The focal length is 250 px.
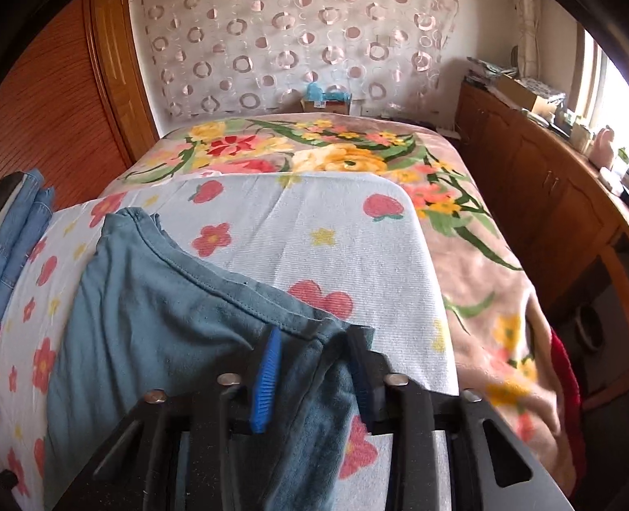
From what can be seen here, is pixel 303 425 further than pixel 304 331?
No

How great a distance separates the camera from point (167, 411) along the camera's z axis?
0.060 meters

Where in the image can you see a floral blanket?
(477,256)

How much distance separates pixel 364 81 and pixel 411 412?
2.160 meters

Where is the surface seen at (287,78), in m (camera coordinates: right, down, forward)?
(-0.197, -1.374, 1.723)

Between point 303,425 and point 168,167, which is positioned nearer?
point 303,425

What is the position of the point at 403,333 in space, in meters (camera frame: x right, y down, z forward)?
(0.049, 0.042, 0.137)

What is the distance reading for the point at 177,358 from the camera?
0.119 metres

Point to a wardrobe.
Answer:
(49, 105)

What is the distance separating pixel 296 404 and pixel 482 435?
0.077 meters

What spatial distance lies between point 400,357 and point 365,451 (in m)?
0.052

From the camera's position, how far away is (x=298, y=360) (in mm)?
115

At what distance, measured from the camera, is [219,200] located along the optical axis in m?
0.227

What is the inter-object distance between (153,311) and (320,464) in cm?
12.5

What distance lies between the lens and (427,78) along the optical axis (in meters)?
1.591

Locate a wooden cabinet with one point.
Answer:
[559, 203]

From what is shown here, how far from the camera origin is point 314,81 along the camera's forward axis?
1742 mm

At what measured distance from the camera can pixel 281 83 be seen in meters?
1.752

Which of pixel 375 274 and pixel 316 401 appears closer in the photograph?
pixel 316 401

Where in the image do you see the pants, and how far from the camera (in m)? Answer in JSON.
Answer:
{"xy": [151, 309], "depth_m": 0.138}

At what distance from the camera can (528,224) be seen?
1109mm
